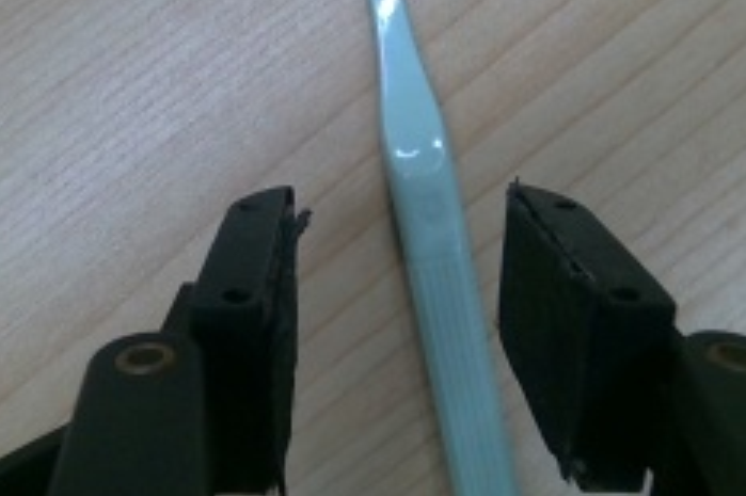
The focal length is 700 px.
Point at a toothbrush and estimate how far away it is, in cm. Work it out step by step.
Location: (405, 110)
Edges: (395, 210), (458, 198)
Apparent size = √((458 − 395)² + (210 − 198)²) = 64 px
True size ≈ 1.2 cm
Depth = focal length × true size ÷ apparent size = 700 × 1.2 ÷ 64 = 13.1 cm
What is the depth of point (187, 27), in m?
0.136
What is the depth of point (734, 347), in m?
0.072
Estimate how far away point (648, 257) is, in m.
0.140
